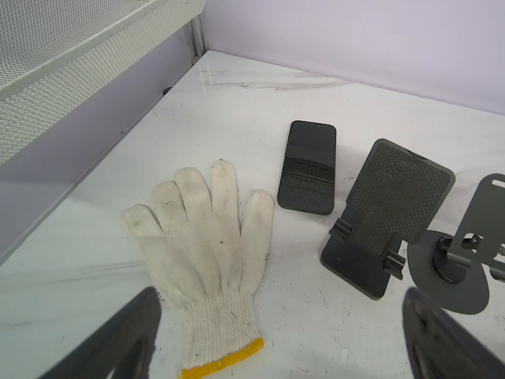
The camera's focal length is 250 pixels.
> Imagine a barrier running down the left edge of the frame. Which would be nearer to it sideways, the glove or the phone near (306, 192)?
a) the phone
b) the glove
b) the glove
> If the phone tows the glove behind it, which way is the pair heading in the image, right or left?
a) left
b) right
b) right
